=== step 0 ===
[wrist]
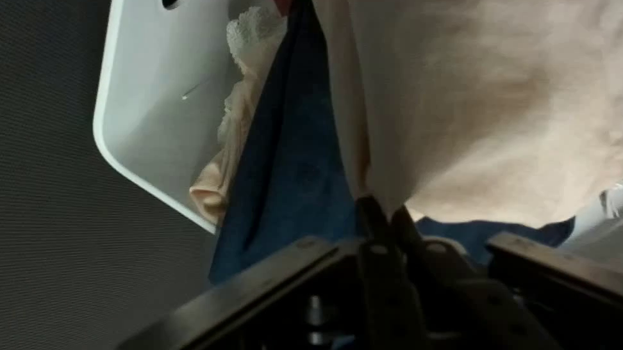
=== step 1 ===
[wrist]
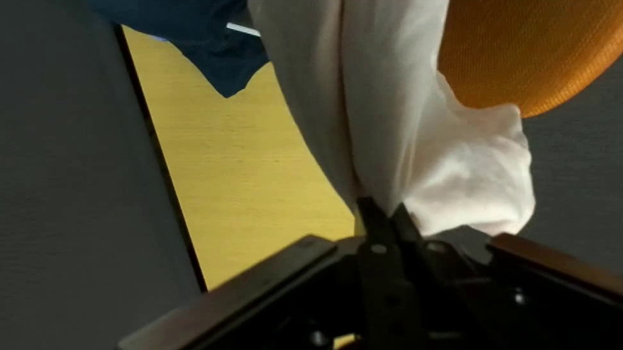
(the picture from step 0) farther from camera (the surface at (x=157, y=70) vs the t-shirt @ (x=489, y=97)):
the surface at (x=157, y=70)
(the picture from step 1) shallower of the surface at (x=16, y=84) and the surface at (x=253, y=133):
the surface at (x=16, y=84)
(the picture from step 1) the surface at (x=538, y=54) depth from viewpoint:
60.2 centimetres
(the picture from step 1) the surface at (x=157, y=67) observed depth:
73.2 centimetres
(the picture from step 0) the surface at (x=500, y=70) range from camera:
14.9 centimetres
